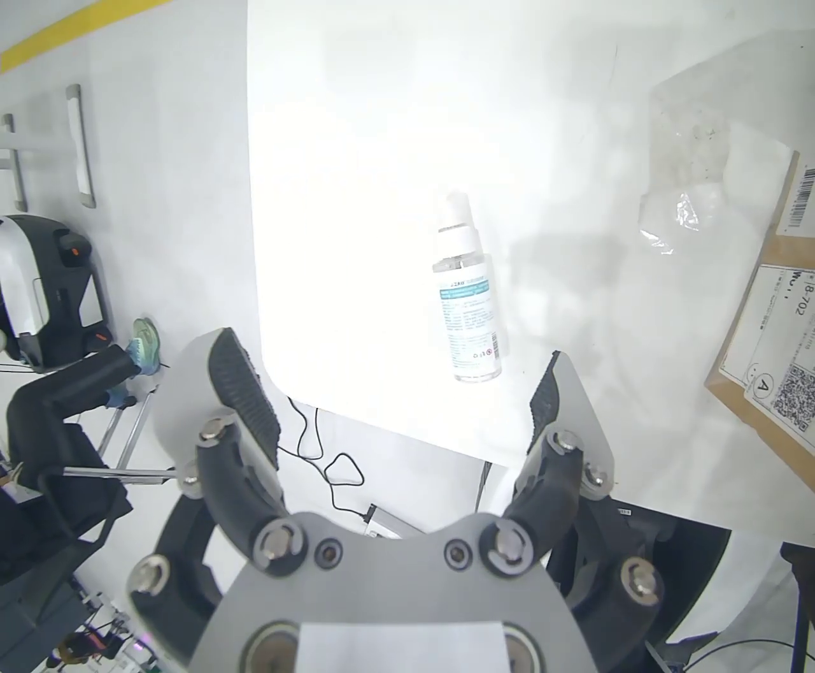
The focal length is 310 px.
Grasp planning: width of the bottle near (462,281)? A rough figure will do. 0.04 m.
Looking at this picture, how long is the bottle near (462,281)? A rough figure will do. 0.13 m.
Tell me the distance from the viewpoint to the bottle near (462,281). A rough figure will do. 0.21 m.
